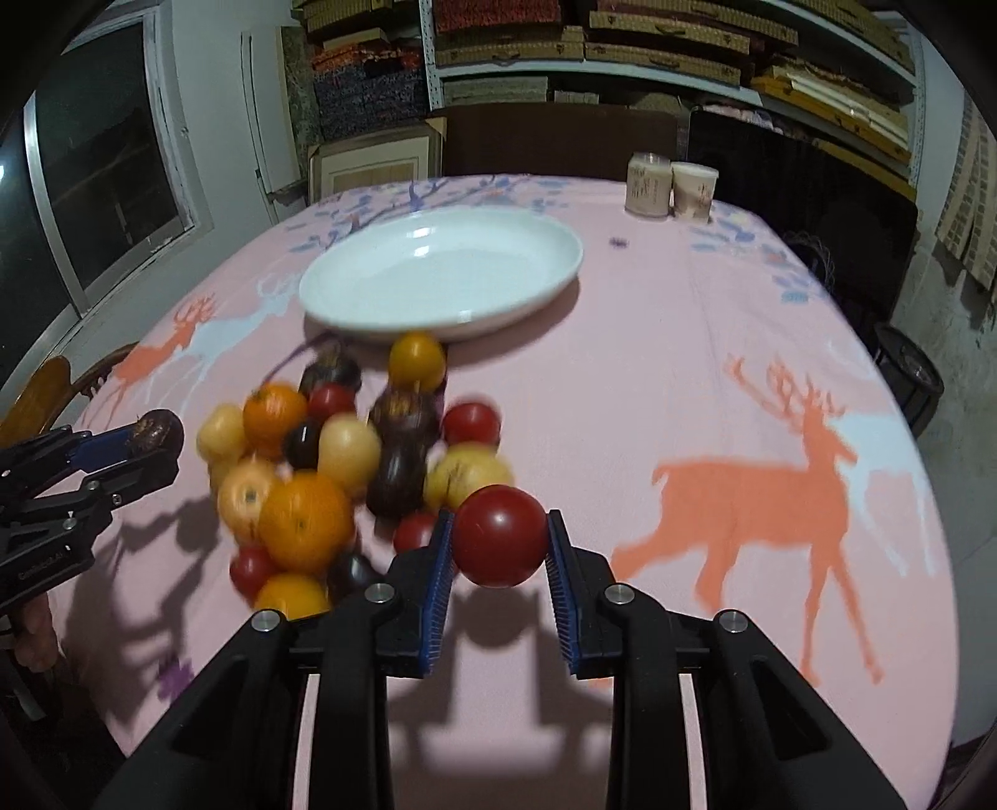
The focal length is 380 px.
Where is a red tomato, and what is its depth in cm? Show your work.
Position in the image: (500, 527)
Endpoints: (500, 484), (500, 587)
Size in pixels = 587 - 484 = 103 px
Real size ~ 3.1 cm
Depth = focal length * real size / size in pixels = 380 * 3.1 / 103 = 11.4 cm
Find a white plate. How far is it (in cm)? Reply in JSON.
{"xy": [455, 274], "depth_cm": 33.9}
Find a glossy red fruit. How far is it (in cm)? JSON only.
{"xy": [250, 566], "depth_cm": 14.2}
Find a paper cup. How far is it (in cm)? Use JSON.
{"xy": [693, 181], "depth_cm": 40.1}
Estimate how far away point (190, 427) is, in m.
0.235
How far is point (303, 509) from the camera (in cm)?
14.7
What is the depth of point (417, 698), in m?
0.127
